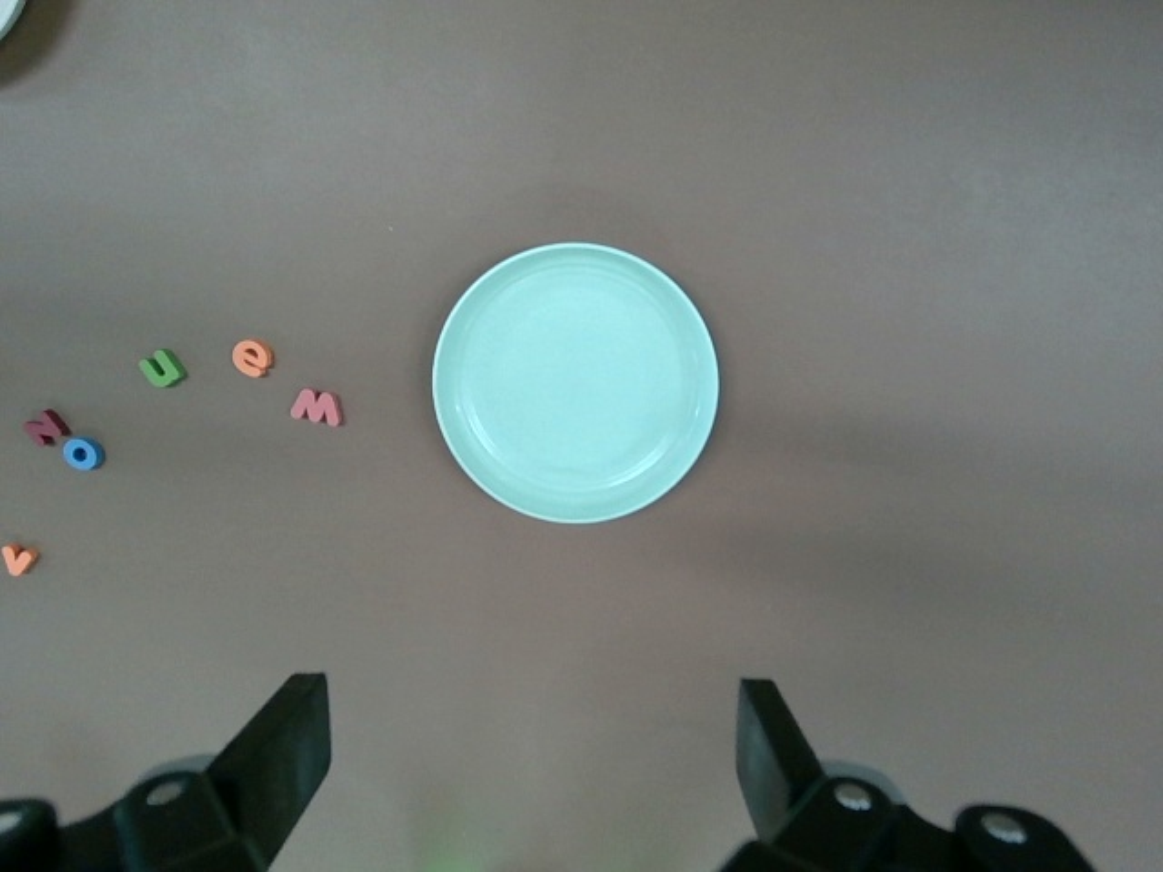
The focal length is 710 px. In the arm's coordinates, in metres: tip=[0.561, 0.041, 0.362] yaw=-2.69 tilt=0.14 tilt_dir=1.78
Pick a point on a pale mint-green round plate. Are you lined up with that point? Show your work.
Pale mint-green round plate: at (575, 371)
Spot straight below the gripper: (582, 397)
Offset right in the image ≈ -0.005 m
Offset up in the image ≈ 0.019 m
Image right, in the arm's axes = (cos(yaw), sin(yaw)) = (cos(-2.69), sin(-2.69)) = (-0.900, -0.436)
Image up, in the arm's axes = (-sin(yaw), cos(yaw)) = (0.436, -0.900)
Move = offset right × image right + offset up × image up = -0.005 × (-0.900, -0.436) + 0.019 × (0.436, -0.900) = (0.013, -0.015) m
New position = tip + move = (0.561, 0.041) + (0.013, -0.015) = (0.574, 0.026) m
Distance to move = √(0.013² + (-0.015)²) = 0.01985 m
Lined up (within 0.02 m)? 0.01985 < 0.02, so yes
